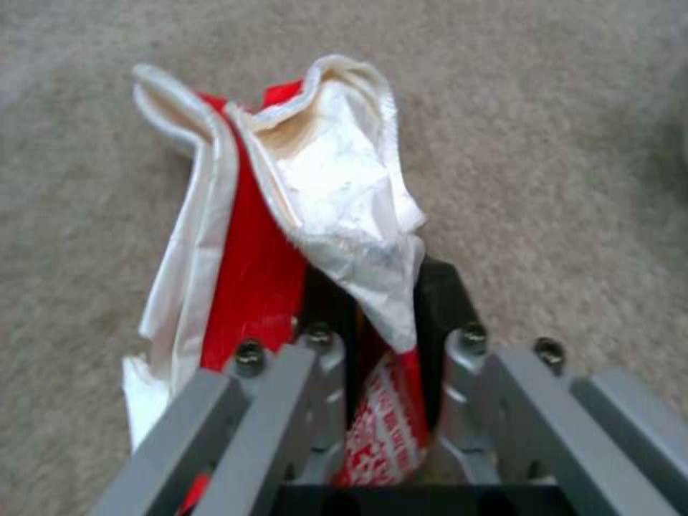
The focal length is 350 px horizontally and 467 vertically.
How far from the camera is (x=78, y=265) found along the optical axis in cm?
15.1

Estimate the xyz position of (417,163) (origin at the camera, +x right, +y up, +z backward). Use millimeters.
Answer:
(35, 34, -166)

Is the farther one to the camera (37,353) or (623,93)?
(623,93)

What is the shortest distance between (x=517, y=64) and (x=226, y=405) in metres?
0.191

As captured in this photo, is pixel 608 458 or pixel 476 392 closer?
pixel 608 458

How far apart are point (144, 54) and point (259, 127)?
0.421 feet

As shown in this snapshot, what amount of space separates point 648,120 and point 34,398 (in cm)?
28.3

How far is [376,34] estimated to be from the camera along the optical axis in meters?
0.193

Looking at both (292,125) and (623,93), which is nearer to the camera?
(292,125)

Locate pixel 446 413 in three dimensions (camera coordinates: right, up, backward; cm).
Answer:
(2.6, -2.9, -8.8)

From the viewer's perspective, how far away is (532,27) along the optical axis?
191 millimetres

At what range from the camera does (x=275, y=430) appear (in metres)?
0.062

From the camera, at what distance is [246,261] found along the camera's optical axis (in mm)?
123

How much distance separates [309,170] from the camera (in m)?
0.108

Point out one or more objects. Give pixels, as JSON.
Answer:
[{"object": "red-and-white wrapper", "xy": [287, 215]}]

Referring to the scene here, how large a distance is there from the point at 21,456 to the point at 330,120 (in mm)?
143

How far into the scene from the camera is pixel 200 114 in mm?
129

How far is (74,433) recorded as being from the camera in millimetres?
129
